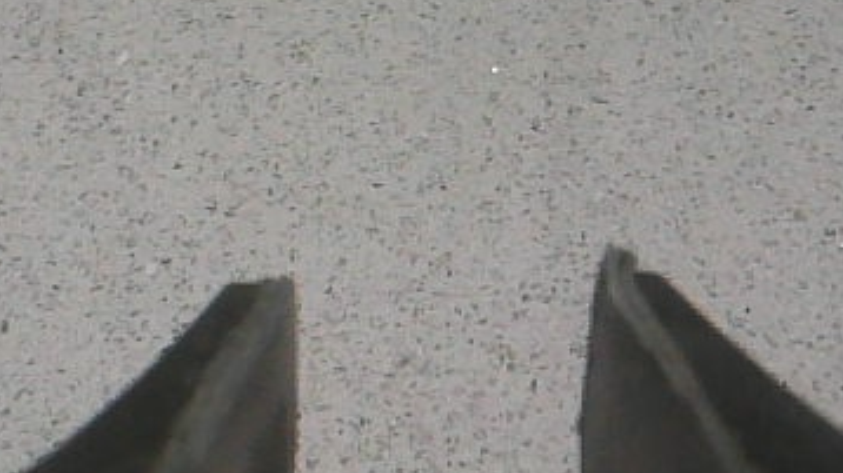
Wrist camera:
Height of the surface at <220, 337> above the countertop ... 20.4 cm
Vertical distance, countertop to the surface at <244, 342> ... 20.4 cm
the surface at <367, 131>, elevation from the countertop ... 0.0 cm
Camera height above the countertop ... 29.4 cm
